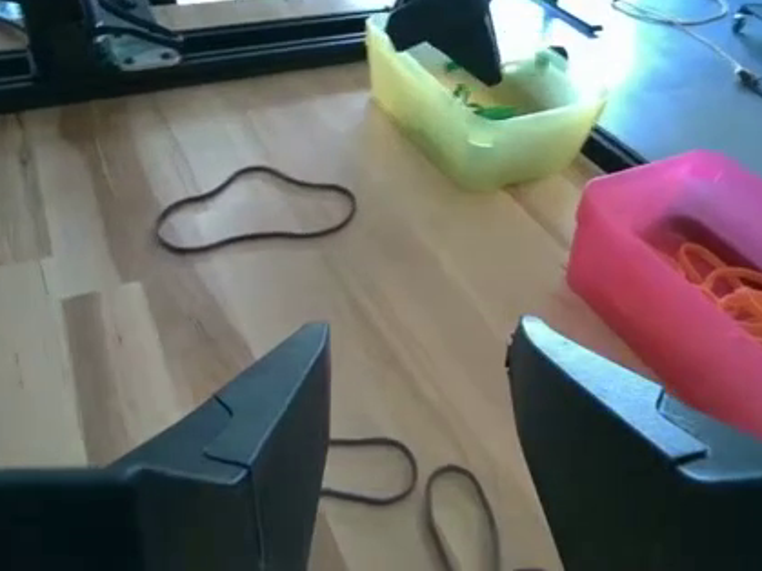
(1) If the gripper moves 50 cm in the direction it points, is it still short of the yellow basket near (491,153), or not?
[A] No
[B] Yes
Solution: [A]
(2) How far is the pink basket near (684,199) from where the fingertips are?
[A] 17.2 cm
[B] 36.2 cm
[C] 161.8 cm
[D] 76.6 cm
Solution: [B]
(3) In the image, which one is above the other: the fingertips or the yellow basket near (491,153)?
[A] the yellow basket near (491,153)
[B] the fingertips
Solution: [A]
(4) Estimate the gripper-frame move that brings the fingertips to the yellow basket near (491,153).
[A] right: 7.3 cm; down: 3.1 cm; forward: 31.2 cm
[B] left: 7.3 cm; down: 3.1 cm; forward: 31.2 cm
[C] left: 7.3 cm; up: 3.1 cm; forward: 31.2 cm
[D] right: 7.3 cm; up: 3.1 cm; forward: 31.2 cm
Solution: [A]
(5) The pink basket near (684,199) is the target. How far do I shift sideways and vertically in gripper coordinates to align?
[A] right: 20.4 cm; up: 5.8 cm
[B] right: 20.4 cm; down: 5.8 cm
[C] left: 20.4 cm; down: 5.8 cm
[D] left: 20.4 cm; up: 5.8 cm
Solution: [B]
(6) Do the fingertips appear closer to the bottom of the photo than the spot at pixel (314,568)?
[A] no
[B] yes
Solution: [A]
